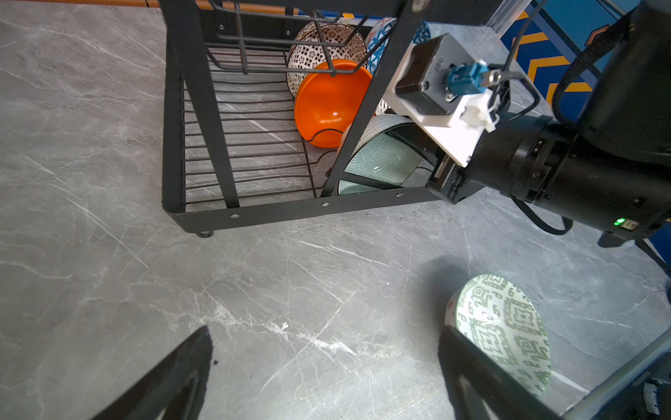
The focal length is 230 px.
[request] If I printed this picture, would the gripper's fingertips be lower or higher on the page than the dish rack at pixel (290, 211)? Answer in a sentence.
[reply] The gripper's fingertips are lower in the picture.
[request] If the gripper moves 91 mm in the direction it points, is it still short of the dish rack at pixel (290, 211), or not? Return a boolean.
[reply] True
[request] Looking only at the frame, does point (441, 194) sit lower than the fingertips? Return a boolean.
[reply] False.
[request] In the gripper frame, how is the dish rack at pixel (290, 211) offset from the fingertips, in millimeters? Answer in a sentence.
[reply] The hand-frame displacement from the fingertips to the dish rack at pixel (290, 211) is 39 mm to the left, 39 mm down and 177 mm forward.
